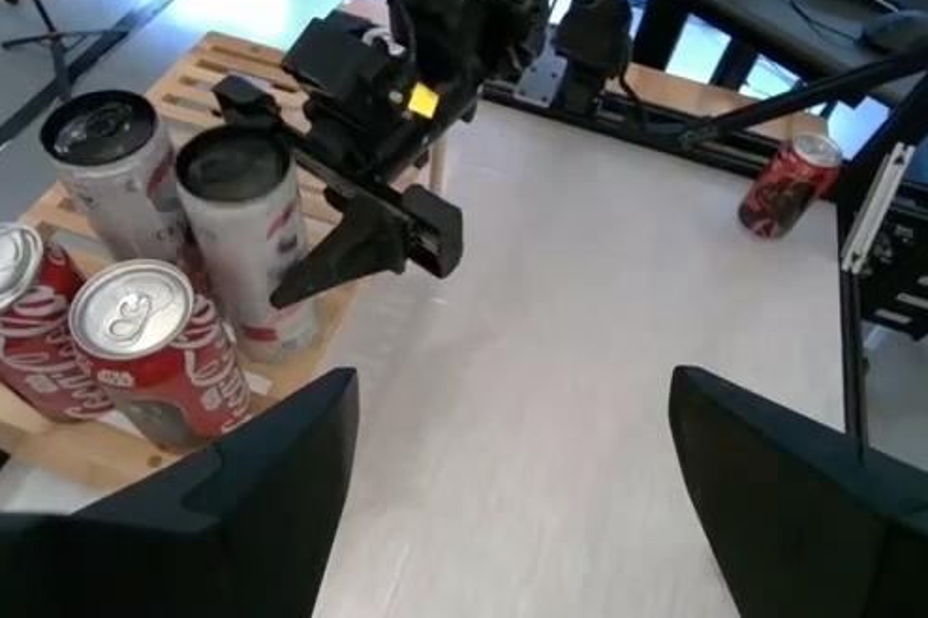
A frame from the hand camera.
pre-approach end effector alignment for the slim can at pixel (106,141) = Left: 17.9 cm, up: 2.1 cm
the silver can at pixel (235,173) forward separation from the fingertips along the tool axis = 20.0 cm
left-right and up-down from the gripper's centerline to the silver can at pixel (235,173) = Left: 11.7 cm, up: 0.6 cm
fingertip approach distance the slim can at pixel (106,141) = 20.3 cm
